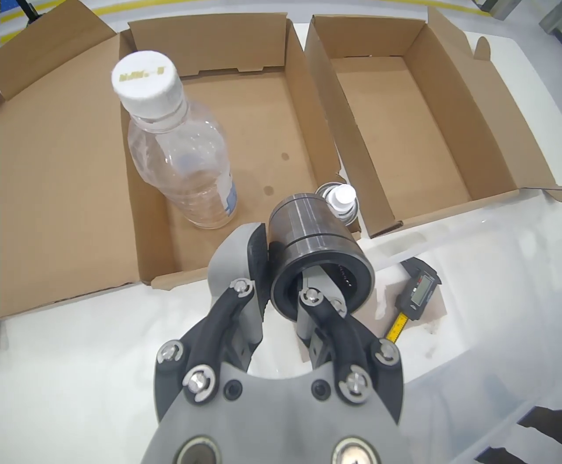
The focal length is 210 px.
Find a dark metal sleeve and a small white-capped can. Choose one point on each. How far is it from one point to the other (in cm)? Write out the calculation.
Dark metal sleeve: at (316, 237), depth ≈ 10.9 cm
Small white-capped can: at (340, 199), depth ≈ 16.8 cm
Gap across the image ≈ 4.4 cm
Depth gap = 16.8 - 10.9 = 5.9 cm
Distance = √(gap across the image² + depth gap²) = √(4.4² + 5.9²) = 7.4 cm
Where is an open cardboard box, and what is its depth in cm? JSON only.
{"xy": [272, 132], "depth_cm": 30.0}
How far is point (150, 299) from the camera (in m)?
0.24
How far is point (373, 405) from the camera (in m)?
0.06
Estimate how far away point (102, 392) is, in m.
0.21
